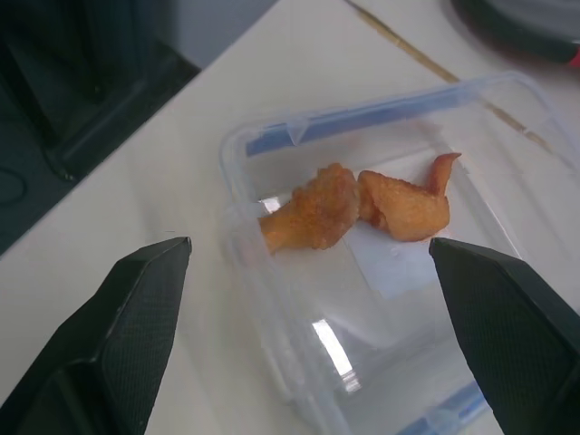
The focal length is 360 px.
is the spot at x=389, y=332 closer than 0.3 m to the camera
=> Yes
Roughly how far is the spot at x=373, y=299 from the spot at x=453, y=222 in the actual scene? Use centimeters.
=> ~7.9 cm
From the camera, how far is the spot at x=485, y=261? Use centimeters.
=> ~7.8 cm
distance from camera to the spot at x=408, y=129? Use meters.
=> ~0.253 m
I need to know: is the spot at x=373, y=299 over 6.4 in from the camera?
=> Yes
